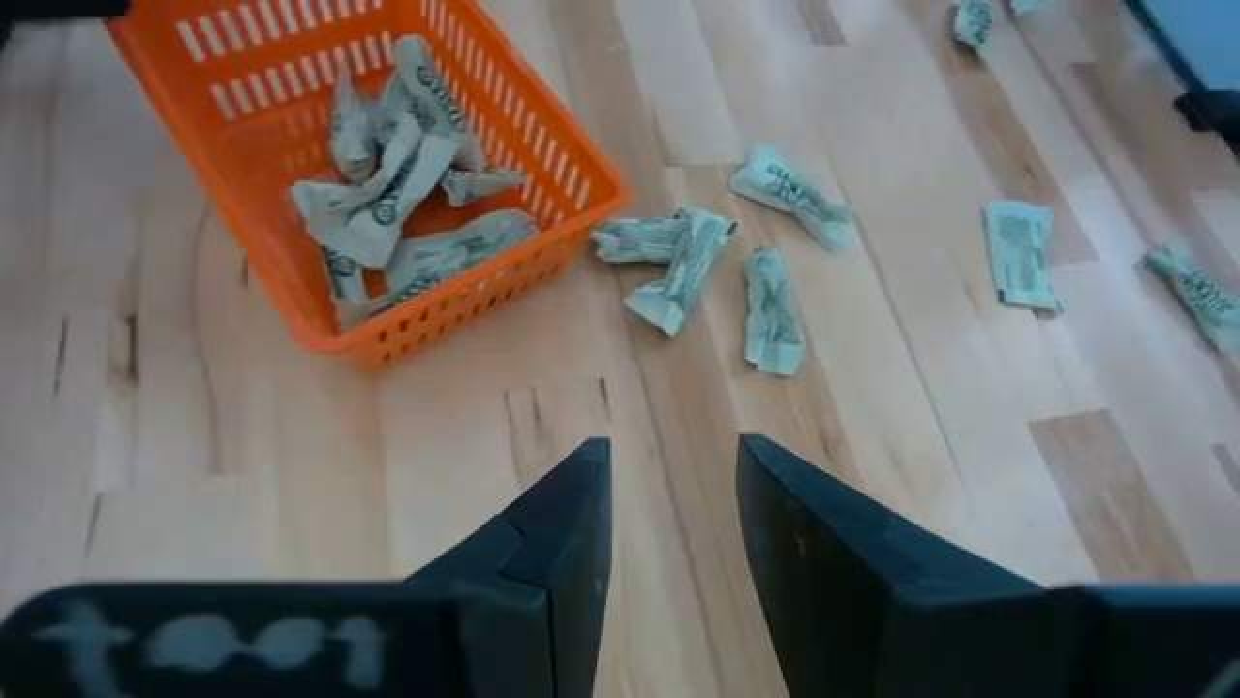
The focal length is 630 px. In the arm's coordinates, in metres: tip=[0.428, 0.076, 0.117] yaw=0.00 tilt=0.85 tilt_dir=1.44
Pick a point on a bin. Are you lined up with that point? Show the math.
Bin: at (369, 175)
Spot straight below the gripper: (604, 577)
Gap right in the picture: about -0.100 m
Gap up in the picture: about 0.147 m
Picture right, in the arm's axes = (cos(yaw), sin(yaw)) = (cos(0.00), sin(0.00)) = (1.000, 0.000)
Picture up, in the arm's axes = (-sin(yaw), cos(yaw)) = (0.000, 1.000)
Move = gap right * picture right + gap up * picture up = -0.100 * (1.000, 0.000) + 0.147 * (0.000, 1.000) = (-0.100, 0.147) m
Goal = tip + move = (0.428, 0.076) + (-0.100, 0.147) = (0.328, 0.223) m
Distance to move = sqrt((-0.100)^2 + 0.147^2) = 0.178 m
Lined up (within 0.02 m)? 0.178 >= 0.02, so no
